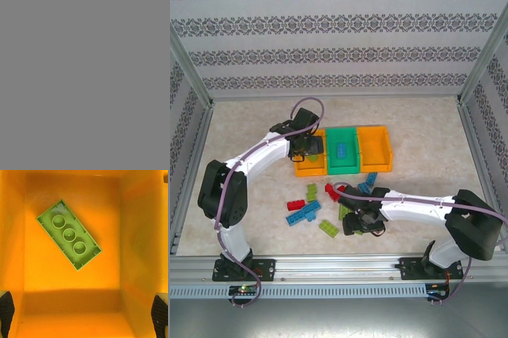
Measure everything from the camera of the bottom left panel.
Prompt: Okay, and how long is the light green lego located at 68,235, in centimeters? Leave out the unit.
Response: 6.3

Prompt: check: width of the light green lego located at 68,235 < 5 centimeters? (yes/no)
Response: Yes

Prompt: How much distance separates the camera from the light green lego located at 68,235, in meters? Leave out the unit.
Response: 0.183

